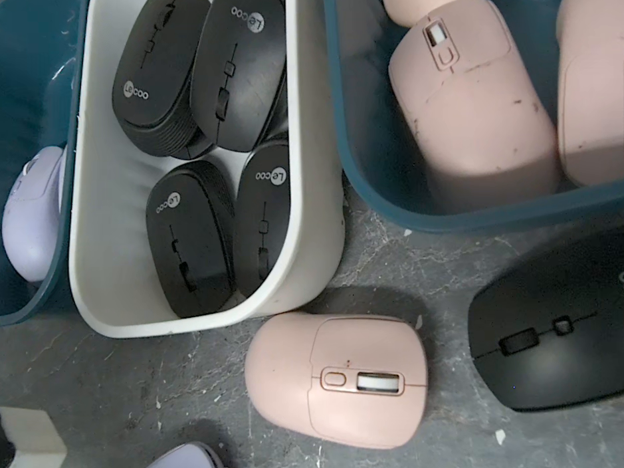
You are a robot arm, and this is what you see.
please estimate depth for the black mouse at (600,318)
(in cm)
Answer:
about 15.3 cm
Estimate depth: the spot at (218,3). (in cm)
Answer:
about 25.7 cm
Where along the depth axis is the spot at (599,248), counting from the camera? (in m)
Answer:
about 0.162 m
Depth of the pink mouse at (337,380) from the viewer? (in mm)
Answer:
about 205 mm
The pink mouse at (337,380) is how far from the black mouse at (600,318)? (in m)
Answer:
about 0.114 m
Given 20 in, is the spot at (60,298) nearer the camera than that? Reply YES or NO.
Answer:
YES
